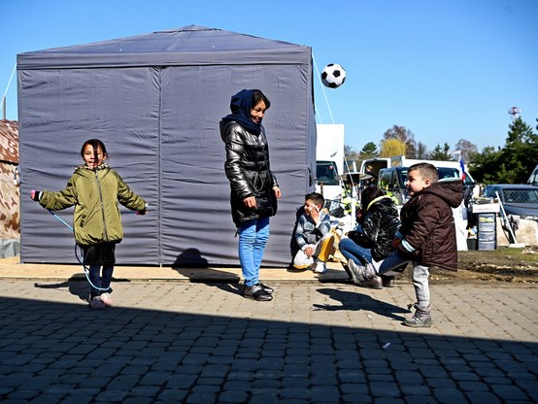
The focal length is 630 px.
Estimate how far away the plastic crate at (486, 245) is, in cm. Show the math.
Opposite edges: (477, 245), (496, 245)
Actual size ~ 38.8 cm
Size in pixels = 496 - 477 = 19 px
Distance = focal length * actual size / size in pixels = 630 * 38.8 / 19 = 1286.5 cm
